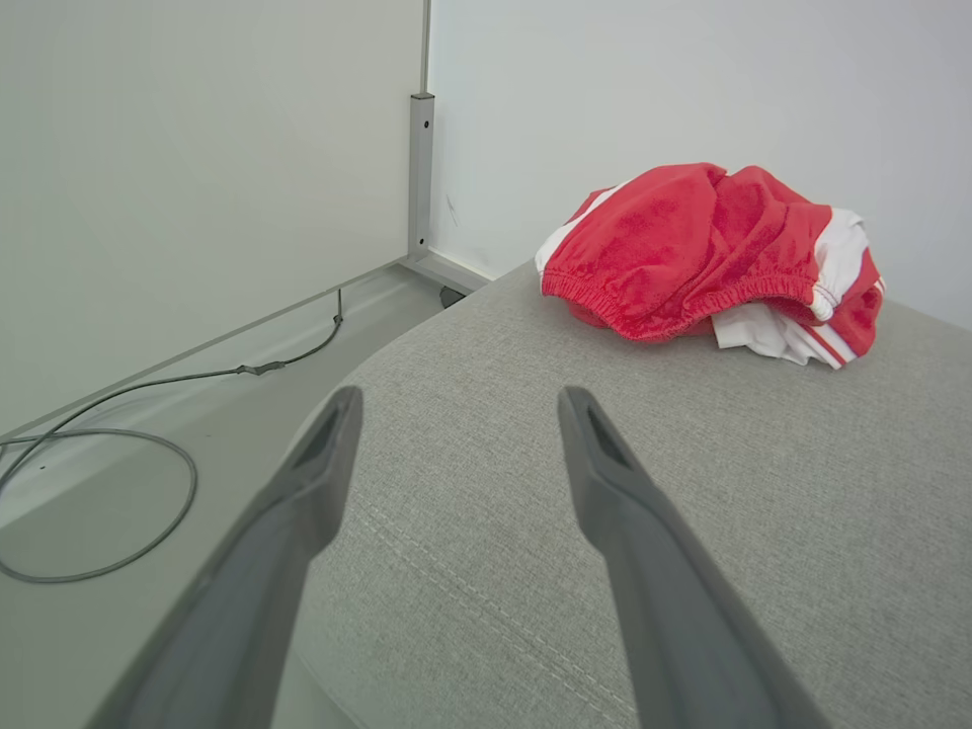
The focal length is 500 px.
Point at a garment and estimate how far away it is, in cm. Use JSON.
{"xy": [696, 251], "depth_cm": 29.7}
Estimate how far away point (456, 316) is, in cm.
37.0
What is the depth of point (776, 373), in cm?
30.6
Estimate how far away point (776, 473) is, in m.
0.250
